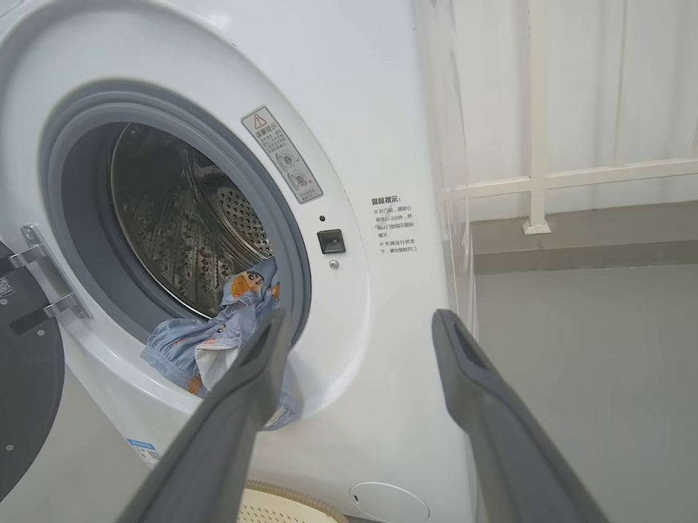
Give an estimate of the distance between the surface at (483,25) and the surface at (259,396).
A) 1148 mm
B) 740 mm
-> A) 1148 mm
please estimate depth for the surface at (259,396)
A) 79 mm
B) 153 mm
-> A) 79 mm
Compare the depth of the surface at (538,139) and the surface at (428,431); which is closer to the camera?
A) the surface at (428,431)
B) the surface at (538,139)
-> A) the surface at (428,431)
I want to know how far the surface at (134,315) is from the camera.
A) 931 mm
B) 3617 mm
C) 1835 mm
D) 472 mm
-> D) 472 mm
